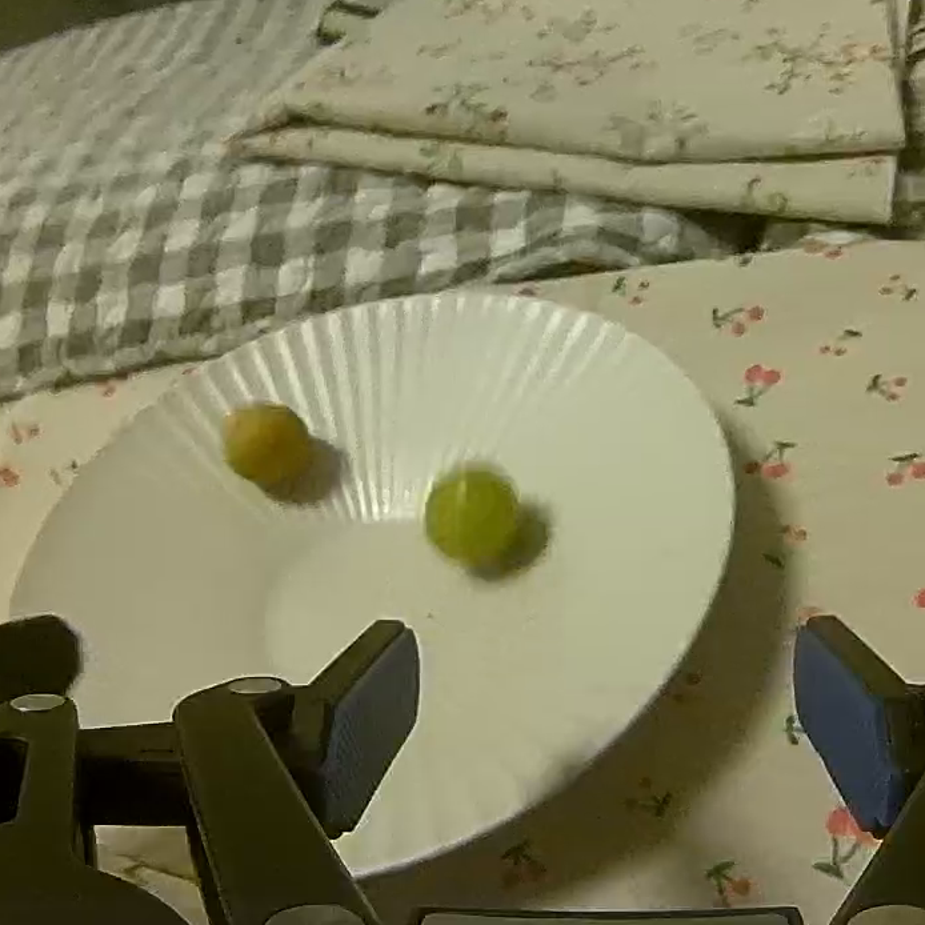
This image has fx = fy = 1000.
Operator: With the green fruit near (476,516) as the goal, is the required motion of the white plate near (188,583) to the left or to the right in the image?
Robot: right
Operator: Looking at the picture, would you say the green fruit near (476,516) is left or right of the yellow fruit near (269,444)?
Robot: right
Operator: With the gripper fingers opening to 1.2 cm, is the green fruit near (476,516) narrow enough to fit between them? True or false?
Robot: False.
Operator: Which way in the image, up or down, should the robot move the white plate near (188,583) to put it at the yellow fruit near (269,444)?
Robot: up
